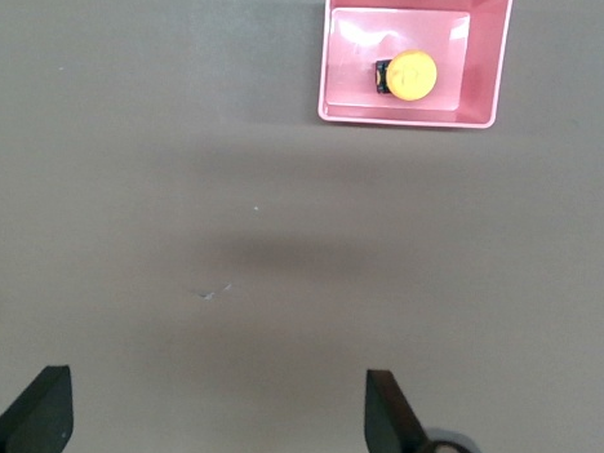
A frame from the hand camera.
Measured horizontally, which side edge of the photo is a shorter distance from the yellow button near 412,70: right or left? right
Imagine wiping the image blank with a sideways stroke beginning at the right border. Does the yellow button near 412,70 vanish ahead of the centre point? yes
